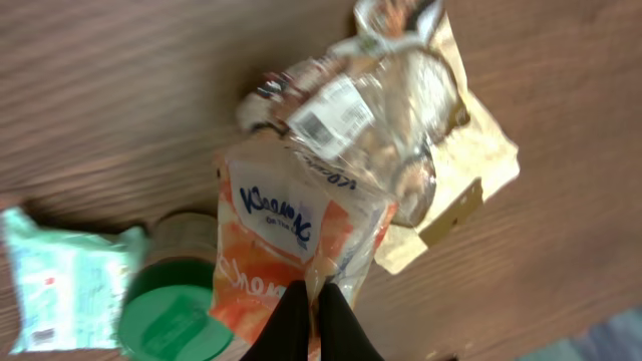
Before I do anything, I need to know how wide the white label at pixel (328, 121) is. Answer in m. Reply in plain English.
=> It measures about 0.047 metres.
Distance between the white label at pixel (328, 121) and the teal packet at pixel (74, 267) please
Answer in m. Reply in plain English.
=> Somewhere around 0.196 metres.
